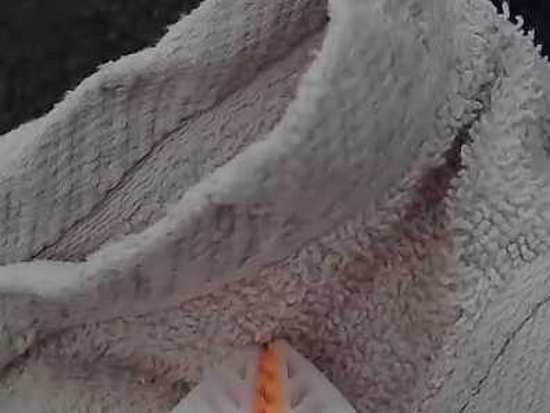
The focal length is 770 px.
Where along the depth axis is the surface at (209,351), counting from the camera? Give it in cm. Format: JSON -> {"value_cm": 13.0}
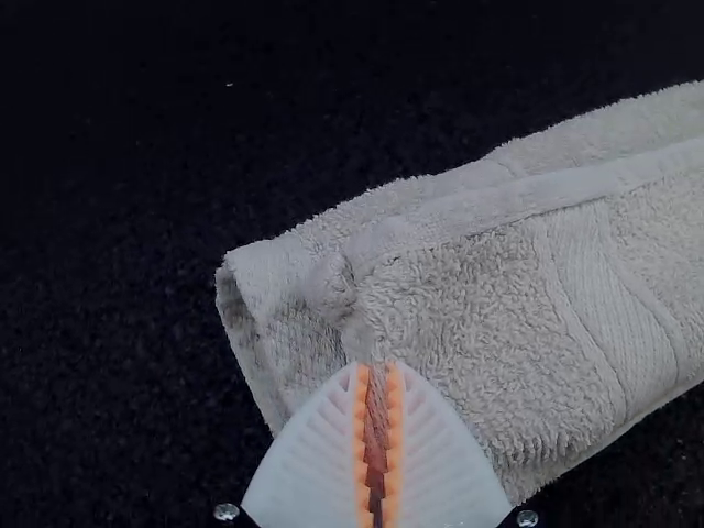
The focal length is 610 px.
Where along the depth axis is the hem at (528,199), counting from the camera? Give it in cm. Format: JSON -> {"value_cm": 14.8}
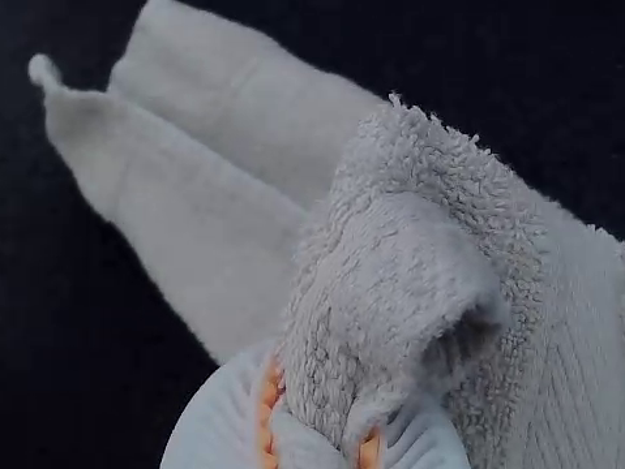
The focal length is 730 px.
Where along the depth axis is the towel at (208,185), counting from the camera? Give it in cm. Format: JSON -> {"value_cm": 24.5}
